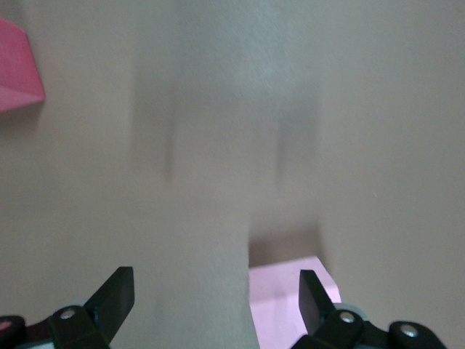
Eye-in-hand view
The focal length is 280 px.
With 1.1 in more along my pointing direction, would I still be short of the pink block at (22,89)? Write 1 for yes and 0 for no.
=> 1
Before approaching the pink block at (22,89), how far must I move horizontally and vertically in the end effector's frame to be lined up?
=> 0.16 m left, 0.13 m up.
